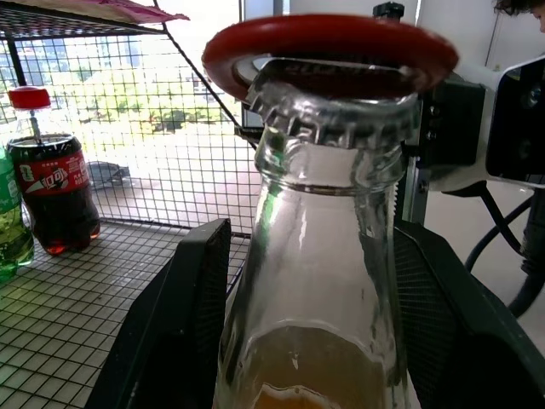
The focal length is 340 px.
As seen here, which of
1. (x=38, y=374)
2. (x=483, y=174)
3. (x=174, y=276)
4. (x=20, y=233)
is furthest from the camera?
(x=20, y=233)

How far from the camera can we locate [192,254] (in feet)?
0.248

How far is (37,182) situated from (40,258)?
0.081 meters

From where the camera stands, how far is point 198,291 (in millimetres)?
69

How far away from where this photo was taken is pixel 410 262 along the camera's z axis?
0.075m

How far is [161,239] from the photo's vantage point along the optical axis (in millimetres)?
360

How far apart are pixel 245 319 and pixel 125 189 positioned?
0.436 m

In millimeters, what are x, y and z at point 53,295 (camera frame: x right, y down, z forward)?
(-187, 76, 284)

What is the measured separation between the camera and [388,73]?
61mm

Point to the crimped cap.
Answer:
[328,102]

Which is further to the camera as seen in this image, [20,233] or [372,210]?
[20,233]

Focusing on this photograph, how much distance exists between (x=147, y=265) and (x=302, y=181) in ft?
0.934

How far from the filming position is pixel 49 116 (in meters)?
0.306

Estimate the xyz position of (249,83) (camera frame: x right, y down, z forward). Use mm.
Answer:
(-5, -26, 72)

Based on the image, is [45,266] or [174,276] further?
[45,266]

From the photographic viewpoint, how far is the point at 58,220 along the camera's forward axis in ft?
1.064

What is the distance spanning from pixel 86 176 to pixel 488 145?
0.344 meters

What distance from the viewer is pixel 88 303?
273mm
